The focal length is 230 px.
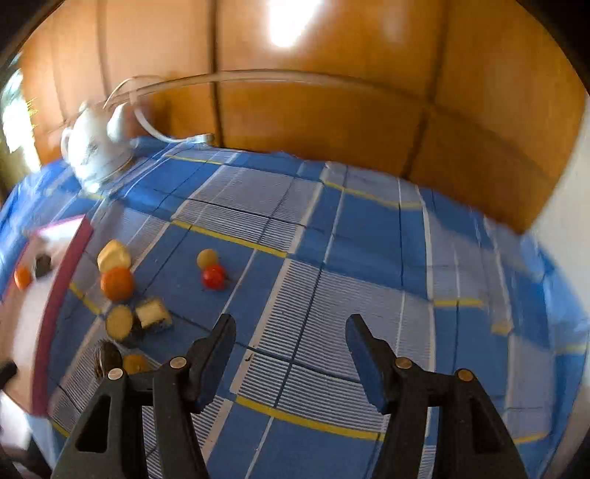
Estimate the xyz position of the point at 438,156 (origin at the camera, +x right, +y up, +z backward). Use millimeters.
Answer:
(273, 185, -318)

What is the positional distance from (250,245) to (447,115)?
1.260ft

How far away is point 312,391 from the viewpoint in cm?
16.4

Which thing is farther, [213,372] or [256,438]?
[256,438]

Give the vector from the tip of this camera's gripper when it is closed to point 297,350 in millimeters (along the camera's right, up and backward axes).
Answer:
(6, -45, -57)

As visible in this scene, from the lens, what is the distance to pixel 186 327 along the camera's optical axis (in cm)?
19.3

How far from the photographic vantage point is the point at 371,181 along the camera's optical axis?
1.164ft

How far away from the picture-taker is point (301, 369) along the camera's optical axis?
0.175 m

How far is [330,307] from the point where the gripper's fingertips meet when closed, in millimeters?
95

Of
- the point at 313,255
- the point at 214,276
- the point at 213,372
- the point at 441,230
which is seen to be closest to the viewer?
the point at 213,372

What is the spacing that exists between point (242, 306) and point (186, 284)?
0.068 m

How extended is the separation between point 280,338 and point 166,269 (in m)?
0.149

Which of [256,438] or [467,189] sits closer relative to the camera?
[256,438]

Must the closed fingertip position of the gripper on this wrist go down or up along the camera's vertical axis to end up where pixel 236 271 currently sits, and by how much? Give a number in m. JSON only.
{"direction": "up", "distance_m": 0.021}

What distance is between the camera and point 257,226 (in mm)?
276

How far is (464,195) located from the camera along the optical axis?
0.350 meters

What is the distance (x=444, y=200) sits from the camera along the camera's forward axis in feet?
1.137

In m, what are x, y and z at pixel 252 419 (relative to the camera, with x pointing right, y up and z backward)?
(-0.030, -0.129, -0.145)

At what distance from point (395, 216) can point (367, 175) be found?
10.8 cm

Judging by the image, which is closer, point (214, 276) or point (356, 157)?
point (214, 276)

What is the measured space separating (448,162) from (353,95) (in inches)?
8.38

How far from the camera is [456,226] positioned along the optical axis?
0.303 m

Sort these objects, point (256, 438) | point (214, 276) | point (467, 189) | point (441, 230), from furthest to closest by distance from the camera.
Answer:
point (467, 189) → point (441, 230) → point (214, 276) → point (256, 438)

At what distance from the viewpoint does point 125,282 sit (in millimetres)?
188

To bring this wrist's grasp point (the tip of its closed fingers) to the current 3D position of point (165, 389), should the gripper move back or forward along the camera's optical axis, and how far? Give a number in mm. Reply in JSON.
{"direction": "back", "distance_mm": 73}

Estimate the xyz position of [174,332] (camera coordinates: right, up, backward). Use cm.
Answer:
(-11.0, -7.2, -18.8)

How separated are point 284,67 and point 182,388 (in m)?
0.428
